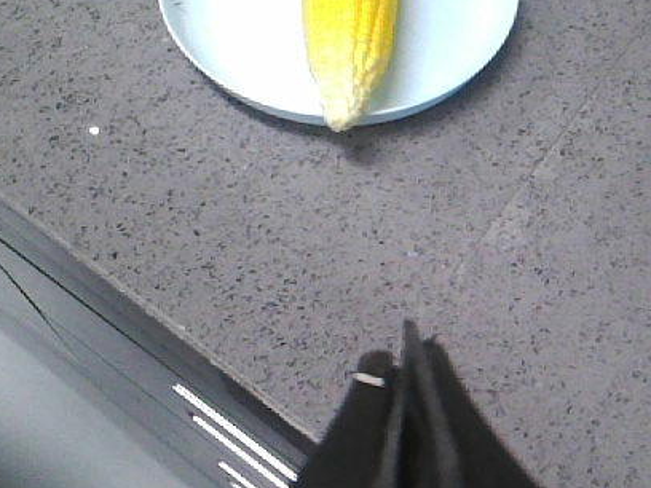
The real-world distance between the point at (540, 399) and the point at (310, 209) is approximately thirteen centimetres.
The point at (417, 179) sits thirty-six centimetres from the camera.
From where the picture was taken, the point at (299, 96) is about thirty-eight centimetres away.
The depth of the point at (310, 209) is thirty-six centimetres.
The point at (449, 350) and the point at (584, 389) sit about six centimetres from each other.
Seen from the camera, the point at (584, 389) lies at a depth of thirty-one centimetres.
